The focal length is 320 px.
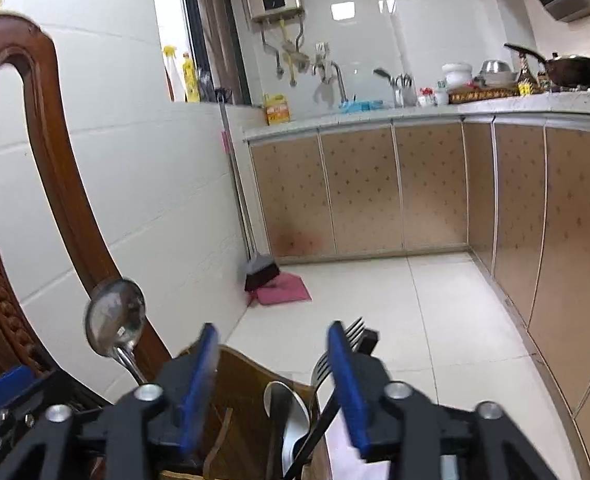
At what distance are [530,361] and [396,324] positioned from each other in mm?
556

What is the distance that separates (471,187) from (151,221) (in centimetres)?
144.5

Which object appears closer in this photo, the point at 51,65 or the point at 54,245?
the point at 51,65

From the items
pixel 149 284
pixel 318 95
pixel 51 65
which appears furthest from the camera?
pixel 318 95

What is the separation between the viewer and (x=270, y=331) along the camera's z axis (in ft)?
4.231

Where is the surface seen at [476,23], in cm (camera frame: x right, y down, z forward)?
(106.8, -125.2, 130.2)

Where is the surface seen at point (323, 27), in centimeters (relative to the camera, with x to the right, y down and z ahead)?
(20.9, -141.5, 178.7)

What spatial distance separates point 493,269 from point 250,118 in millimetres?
1504

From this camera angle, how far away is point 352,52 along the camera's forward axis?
5.955 feet

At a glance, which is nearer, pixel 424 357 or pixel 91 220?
pixel 91 220

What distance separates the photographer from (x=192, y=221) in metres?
1.098

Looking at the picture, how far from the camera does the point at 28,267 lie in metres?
0.469

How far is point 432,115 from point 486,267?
779mm

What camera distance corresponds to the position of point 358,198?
1.649 meters

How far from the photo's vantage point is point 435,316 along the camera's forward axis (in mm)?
1166

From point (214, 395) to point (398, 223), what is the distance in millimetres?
1573

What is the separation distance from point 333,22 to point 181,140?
1.460 m

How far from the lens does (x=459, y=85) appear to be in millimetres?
1319

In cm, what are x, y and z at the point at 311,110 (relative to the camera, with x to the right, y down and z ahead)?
(11.9, -86.7, 202.7)

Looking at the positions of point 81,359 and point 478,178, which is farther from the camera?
point 478,178

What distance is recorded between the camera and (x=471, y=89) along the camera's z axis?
125.6 cm

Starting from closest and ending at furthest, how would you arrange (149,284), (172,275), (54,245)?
1. (54,245)
2. (149,284)
3. (172,275)

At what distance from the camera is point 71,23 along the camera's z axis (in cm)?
53.3
